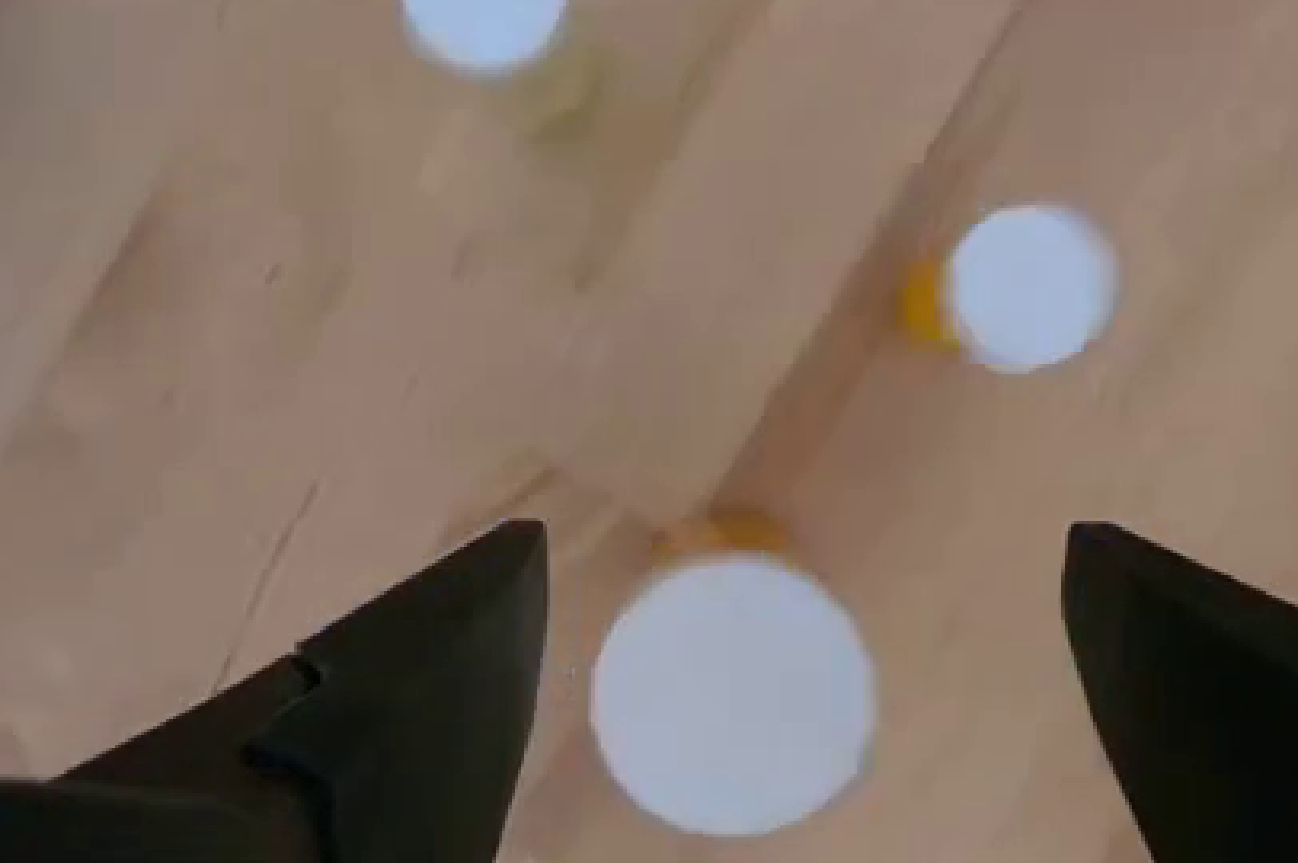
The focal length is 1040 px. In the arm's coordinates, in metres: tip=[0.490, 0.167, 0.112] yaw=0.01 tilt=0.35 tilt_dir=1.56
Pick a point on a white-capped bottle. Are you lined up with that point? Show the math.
White-capped bottle: at (730, 691)
Going straight down, the gripper lands at: (769, 466)
Offset right in the image: about -0.009 m
Offset up in the image: about -0.029 m
Image right, in the arm's axes = (cos(yaw), sin(yaw)) = (cos(0.01), sin(0.01)) = (1.000, 0.010)
Image up, in the arm's axes = (-sin(yaw), cos(yaw)) = (-0.010, 1.000)
Move = offset right * image right + offset up * image up = -0.009 * (1.000, 0.010) + (-0.029) * (-0.010, 1.000) = (-0.009, -0.029) m
New position = tip + move = (0.490, 0.167) + (-0.009, -0.029) = (0.481, 0.138) m
Distance to move = sqrt((-0.009)^2 + (-0.029)^2) = 0.030 m
Lined up (within 0.02 m)? 0.030 >= 0.02, so no
